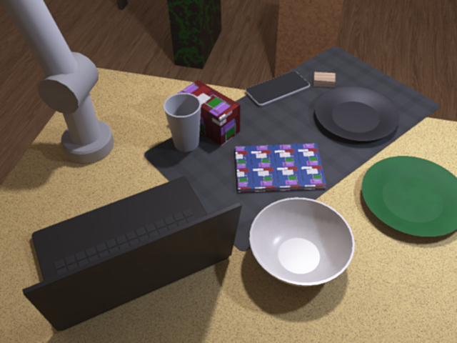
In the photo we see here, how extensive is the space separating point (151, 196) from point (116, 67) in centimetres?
191.0

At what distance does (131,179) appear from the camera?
1011 mm

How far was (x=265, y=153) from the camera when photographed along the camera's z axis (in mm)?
1037

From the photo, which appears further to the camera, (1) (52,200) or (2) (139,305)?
(1) (52,200)

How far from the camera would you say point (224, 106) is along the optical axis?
3.395 ft

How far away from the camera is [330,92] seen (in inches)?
45.65

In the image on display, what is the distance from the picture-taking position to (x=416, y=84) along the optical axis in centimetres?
255.6

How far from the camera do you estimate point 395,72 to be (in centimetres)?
262.9

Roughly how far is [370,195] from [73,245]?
1.876 feet

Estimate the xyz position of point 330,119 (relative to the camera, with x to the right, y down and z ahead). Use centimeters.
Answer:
(23.4, -11.8, 111.1)

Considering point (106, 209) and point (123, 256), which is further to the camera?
point (106, 209)

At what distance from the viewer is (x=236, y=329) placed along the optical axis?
0.789 meters

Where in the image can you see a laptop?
(133, 262)

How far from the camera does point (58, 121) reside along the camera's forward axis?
3.719 ft

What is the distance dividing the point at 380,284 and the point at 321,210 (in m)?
0.162

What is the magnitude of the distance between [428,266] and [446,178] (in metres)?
0.212

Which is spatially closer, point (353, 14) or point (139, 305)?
point (139, 305)

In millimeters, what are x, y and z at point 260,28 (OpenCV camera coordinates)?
(197, -868, 2945)
